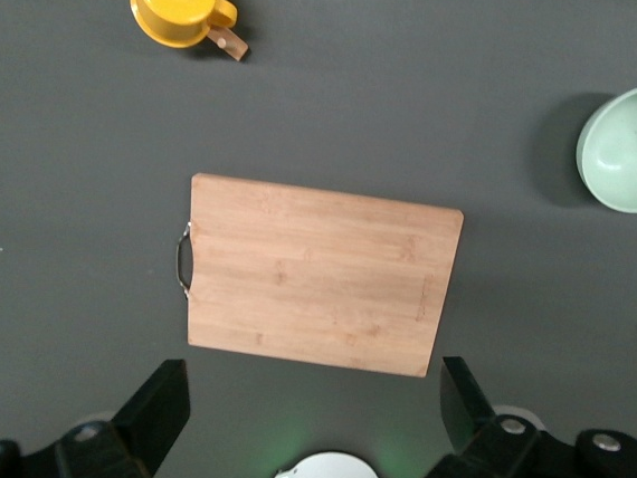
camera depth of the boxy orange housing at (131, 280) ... boxy orange housing not found
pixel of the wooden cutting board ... (319, 274)
